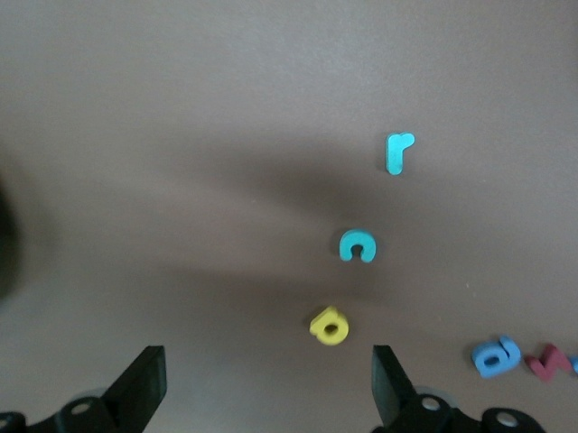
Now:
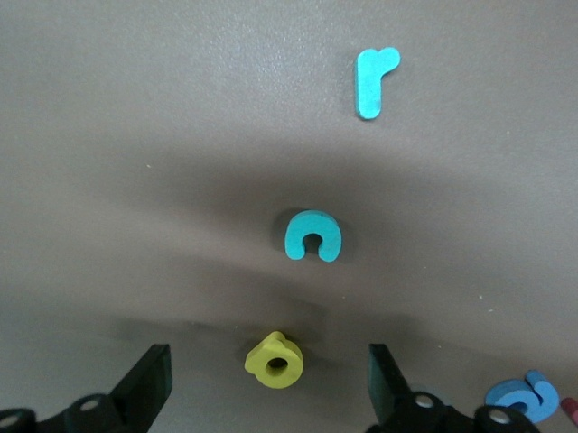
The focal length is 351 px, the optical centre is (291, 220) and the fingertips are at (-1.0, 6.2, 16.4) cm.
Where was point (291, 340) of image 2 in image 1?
[342, 312]
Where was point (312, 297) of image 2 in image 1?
[356, 284]
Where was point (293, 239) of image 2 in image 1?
[344, 248]
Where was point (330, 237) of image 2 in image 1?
[368, 247]
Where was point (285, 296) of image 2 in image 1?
[339, 283]
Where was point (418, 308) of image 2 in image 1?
[425, 293]
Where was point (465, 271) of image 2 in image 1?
[457, 269]
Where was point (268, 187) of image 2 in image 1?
[329, 214]
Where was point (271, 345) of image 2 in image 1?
[328, 315]
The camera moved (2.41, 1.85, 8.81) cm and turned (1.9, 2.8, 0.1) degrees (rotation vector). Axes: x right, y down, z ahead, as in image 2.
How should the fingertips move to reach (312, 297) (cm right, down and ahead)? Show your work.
In image 1: (356, 284)
Lens distortion: small
Corrected for the turn = (356, 284) rotated by (-1.9, -2.8, -0.1) degrees = (339, 295)
Shift in x = 339 - 312 = 27 px
Pixels from centre = 339 - 291 = 48 px
Depth = (focal length * move right - pixels from centre * move ahead) / shift = (351 * 2.41 - 48 * 8.81) / 27 = (845.91 - 422.88) / 27 = 423.03 / 27 = 15.7 cm
Right of the camera = (x - centre x) * depth / focal length = (312 - 291) * 15.7 / 351 = 0.9 cm
Down from the camera = (y - centre y) * depth / focal length = (297 - 220) * 15.7 / 351 = 3.4 cm
From the fingertips = (right, down, depth) - fingertips = (0.9, 3.4, 15.7) - (-1.0, 6.2, 16.4) = (1.9, -2.8, -0.7) cm
Between the fingers? no
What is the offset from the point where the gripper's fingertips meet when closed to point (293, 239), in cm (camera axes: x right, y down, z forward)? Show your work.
In image 1: (344, 248)
Lens distortion: small
Corrected for the turn = (344, 248) rotated by (-1.9, -2.8, -0.1) degrees = (327, 259)
Shift in x = 327 - 293 = 34 px
Pixels from centre = 327 - 291 = 36 px
Depth = (focal length * move right - pixels from centre * move ahead) / shift = (351 * 2.41 - 36 * 8.81) / 34 = (845.91 - 317.16) / 34 = 528.75 / 34 = 15.6 cm
Right of the camera = (x - centre x) * depth / focal length = (293 - 291) * 15.6 / 351 = 0.1 cm
Down from the camera = (y - centre y) * depth / focal length = (239 - 220) * 15.6 / 351 = 0.8 cm
From the fingertips = (right, down, depth) - fingertips = (0.1, 0.8, 15.6) - (-1.0, 6.2, 16.4) = (1.1, -5.4, -0.8) cm
Between the fingers? no
